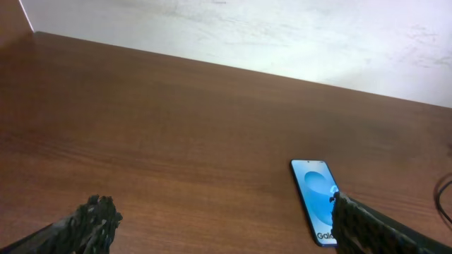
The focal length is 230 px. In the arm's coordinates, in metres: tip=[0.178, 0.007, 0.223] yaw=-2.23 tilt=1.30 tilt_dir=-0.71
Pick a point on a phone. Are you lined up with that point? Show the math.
Phone: at (314, 180)
Spot straight below the gripper: below the image
Offset right in the image ≈ 0.203 m
Offset up in the image ≈ 0.197 m
Image right, in the arm's axes = (cos(yaw), sin(yaw)) = (cos(-2.23), sin(-2.23)) = (-0.612, -0.790)
Image up, in the arm's axes = (-sin(yaw), cos(yaw)) = (0.790, -0.612)
Move = offset right · image right + offset up · image up = 0.203 · (-0.612, -0.790) + 0.197 · (0.790, -0.612) = (0.031, -0.281) m
New position = tip + move = (0.178, 0.007) + (0.031, -0.281) = (0.209, -0.274) m
Length of the move = √(0.031² + (-0.281)²) = 0.283 m
Lined up (within 0.02 m)? 0.283 ≥ 0.02, so no
